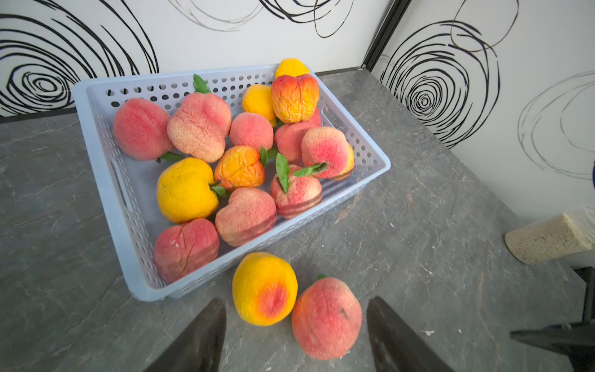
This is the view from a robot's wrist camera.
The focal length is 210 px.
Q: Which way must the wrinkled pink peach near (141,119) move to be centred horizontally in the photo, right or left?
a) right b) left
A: a
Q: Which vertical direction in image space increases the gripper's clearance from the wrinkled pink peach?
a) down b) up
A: a
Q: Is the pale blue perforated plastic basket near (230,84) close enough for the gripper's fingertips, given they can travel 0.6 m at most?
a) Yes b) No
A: a
